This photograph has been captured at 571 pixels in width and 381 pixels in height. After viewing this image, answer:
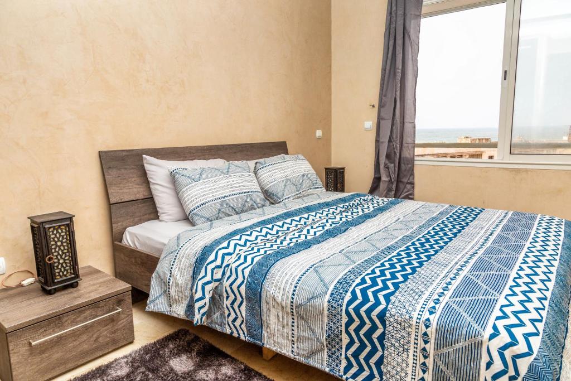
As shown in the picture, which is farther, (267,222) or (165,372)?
(267,222)

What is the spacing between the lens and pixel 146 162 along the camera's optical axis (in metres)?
2.46

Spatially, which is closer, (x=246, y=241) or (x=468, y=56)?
(x=246, y=241)

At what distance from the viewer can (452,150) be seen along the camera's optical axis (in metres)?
3.68

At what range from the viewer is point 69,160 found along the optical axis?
2.17 metres

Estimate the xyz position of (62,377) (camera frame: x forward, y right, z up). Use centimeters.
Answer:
(171, -100, -84)

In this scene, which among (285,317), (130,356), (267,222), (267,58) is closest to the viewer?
(285,317)

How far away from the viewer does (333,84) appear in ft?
13.8

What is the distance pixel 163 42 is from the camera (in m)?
2.58

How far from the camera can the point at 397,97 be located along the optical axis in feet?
12.1

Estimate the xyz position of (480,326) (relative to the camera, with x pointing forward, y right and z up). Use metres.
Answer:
(1.15, 0.59, -0.41)

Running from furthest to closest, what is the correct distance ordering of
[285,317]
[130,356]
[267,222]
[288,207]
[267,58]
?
[267,58]
[288,207]
[267,222]
[130,356]
[285,317]

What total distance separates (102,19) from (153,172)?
94cm

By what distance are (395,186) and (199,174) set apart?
2156 millimetres

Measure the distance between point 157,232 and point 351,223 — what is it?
1123mm

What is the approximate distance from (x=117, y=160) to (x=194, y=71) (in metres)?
0.90

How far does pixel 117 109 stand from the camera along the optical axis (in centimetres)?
237

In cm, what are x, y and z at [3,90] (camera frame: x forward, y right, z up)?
(190, -140, 50)

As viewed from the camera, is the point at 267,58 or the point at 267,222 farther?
the point at 267,58

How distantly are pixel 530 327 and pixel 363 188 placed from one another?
306 centimetres

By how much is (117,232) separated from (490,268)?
2.04 metres

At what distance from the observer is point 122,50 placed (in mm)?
2373

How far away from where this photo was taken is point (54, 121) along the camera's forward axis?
6.86 ft
